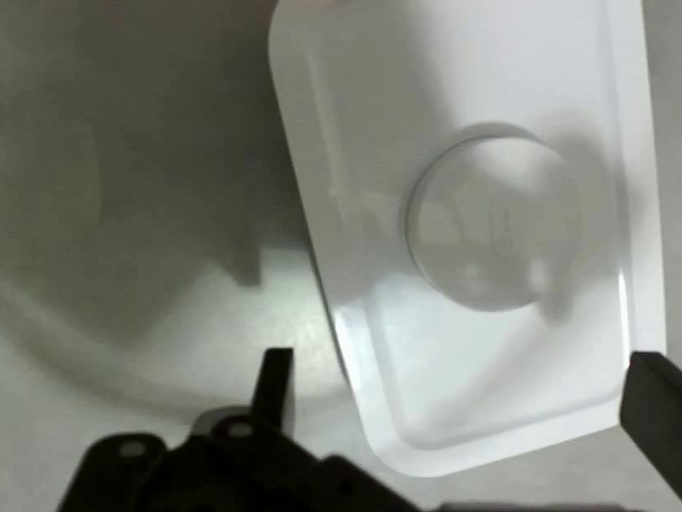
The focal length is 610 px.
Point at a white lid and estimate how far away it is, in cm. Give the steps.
Pixel: (466, 106)
Endpoints: (313, 241), (657, 214)
Apparent size = sqrt((657 - 313)**2 + (241 - 214)**2) = 345 px
Real size ~ 10.9 cm
Distance = focal length * real size / apparent size = 610 * 10.9 / 345 = 19.3 cm
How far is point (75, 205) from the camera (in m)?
0.198
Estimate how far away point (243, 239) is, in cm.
20.8
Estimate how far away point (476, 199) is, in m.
0.177
